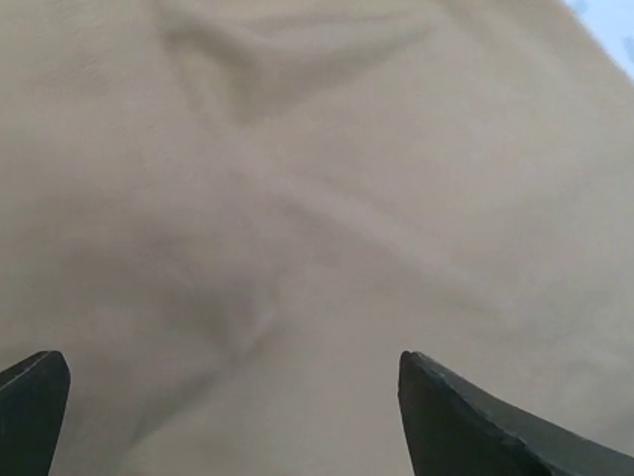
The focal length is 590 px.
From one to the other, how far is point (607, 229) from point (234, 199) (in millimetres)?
182

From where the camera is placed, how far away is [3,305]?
161 mm

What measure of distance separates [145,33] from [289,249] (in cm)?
8.3

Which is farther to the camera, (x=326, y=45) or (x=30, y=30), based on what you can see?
(x=326, y=45)

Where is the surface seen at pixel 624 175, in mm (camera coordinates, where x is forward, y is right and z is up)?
(282, 140, 28)

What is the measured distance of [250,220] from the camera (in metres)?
0.20

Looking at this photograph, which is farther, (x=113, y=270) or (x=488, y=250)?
(x=488, y=250)

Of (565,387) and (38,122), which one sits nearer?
(38,122)

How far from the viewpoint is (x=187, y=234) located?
0.19 metres

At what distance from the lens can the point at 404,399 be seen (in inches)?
5.68

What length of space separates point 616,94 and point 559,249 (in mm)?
75

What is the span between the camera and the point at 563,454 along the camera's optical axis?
0.09 metres

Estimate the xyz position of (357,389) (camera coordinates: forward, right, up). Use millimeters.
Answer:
(221, 15, -57)

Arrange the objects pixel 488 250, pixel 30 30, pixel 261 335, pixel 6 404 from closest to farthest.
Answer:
pixel 6 404 < pixel 30 30 < pixel 261 335 < pixel 488 250

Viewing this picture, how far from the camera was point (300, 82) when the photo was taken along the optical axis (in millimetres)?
202

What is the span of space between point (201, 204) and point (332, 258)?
52 mm

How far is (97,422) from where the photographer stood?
0.17m

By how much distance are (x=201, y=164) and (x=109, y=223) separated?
0.04 m

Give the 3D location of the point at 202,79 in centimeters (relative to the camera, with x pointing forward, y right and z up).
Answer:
(18.5, -3.6, 5.0)

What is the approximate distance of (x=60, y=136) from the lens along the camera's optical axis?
16.6 centimetres

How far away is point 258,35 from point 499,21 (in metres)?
0.10

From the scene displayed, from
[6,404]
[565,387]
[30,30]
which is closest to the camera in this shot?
[6,404]

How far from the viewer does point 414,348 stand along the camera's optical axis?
0.23m
